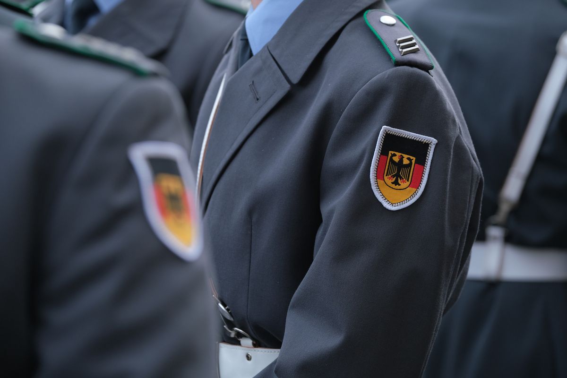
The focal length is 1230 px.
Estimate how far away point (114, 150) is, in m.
0.832
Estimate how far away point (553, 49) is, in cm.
181.3
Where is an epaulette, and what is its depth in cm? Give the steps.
Location: (90, 47)
Endpoints: (13, 23), (167, 73)
Size in the image = √((167 − 13)² + (73 − 23)²) = 162 px
Actual size ≈ 11.6 cm
Distance from the camera = focal length × actual size / size in the image = 1230 × 11.6 / 162 = 88.1 cm
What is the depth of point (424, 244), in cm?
119.0
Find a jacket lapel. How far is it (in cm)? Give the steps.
Location: (240, 110)
Endpoints: (204, 210), (267, 51)
Size in the image = √((267 − 204)² + (210 − 51)²) = 171 px
Actual size ≈ 18.9 cm
Distance from the camera = focal length × actual size / size in the image = 1230 × 18.9 / 171 = 135.9 cm
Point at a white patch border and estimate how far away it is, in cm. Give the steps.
Location: (150, 196)
Endpoints: (148, 141), (188, 261)
Size in the image = √((188 − 148)² + (261 − 141)²) = 126 px
Actual size ≈ 8.6 cm
Distance from the camera = focal length × actual size / size in the image = 1230 × 8.6 / 126 = 84.0 cm
